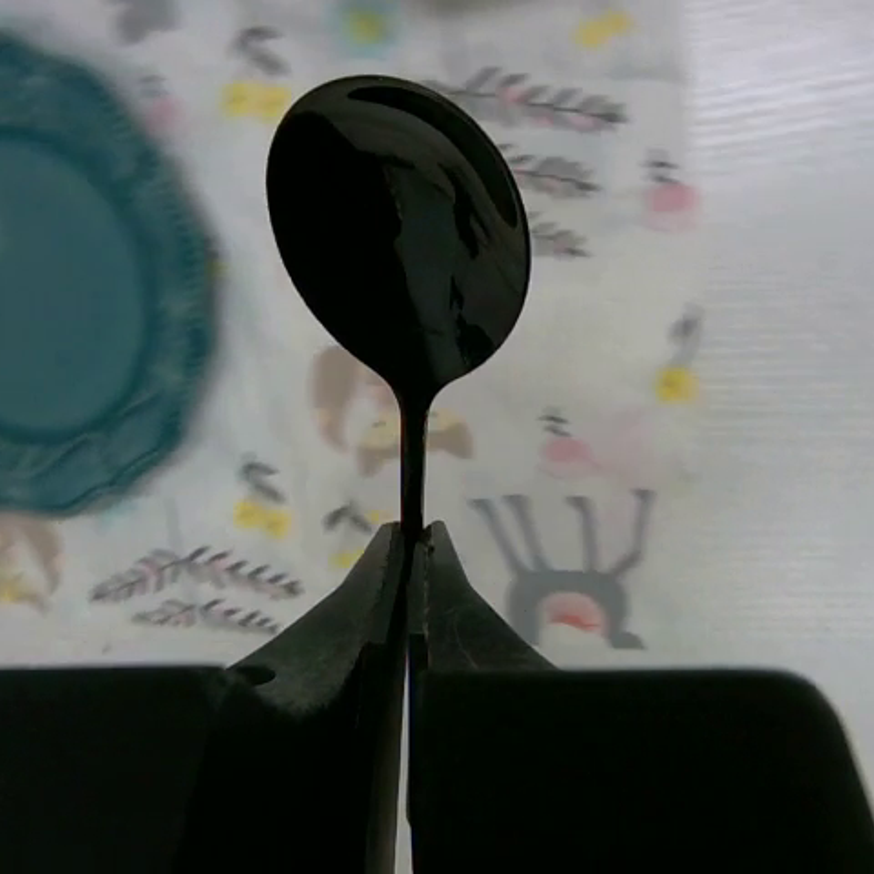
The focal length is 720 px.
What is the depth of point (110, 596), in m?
0.35
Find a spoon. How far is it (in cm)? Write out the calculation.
Location: (394, 201)
Edge pixels: (331, 334), (529, 250)
Apparent size = √((529 − 331)² + (334 − 250)²) = 215 px
Real size ≈ 4.0 cm
Depth = focal length × real size ÷ apparent size = 720 × 4.0 ÷ 215 = 13.4 cm
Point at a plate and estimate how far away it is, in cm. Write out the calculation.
Location: (33, 283)
Edge pixels: (33, 48), (33, 510)
Apparent size = 510 − 48 = 462 px
Real size ≈ 20.1 cm
Depth = focal length × real size ÷ apparent size = 720 × 20.1 ÷ 462 = 31.3 cm
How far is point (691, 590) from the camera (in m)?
0.28
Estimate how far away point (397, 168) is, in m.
0.13
